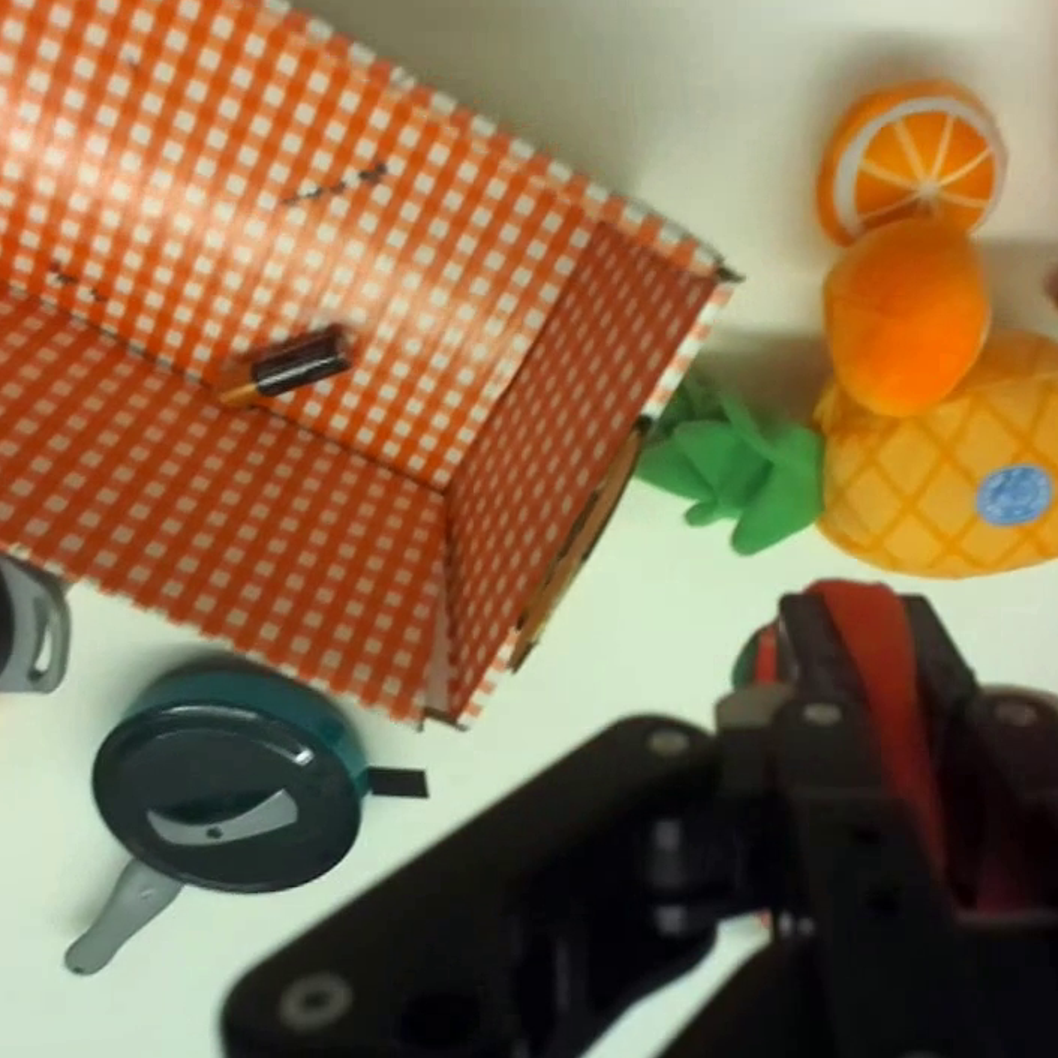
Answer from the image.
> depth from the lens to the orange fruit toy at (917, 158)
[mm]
325 millimetres
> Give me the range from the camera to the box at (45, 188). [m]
0.365 metres
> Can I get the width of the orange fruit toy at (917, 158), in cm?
3.8 centimetres
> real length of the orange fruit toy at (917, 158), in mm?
53 millimetres
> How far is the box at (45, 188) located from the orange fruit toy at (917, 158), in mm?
282 millimetres
